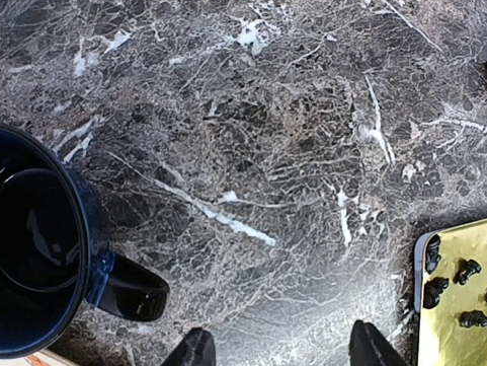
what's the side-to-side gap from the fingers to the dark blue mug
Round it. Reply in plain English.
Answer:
From here, 14 cm to the left.
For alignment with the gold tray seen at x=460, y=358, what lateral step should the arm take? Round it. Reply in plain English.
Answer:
Estimate: 17 cm to the right.
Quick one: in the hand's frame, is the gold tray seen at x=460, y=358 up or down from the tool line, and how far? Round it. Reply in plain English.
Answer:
You need 19 cm down.
